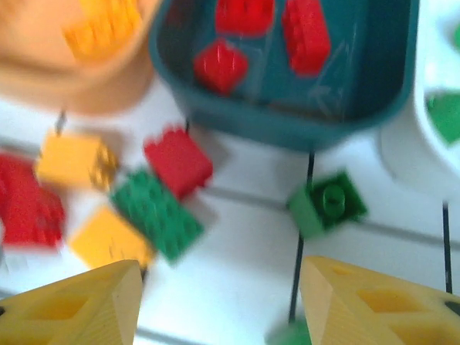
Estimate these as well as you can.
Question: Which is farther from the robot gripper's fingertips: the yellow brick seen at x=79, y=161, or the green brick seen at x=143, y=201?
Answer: The yellow brick.

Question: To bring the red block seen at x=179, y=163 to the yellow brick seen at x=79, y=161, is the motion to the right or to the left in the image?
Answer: Left.

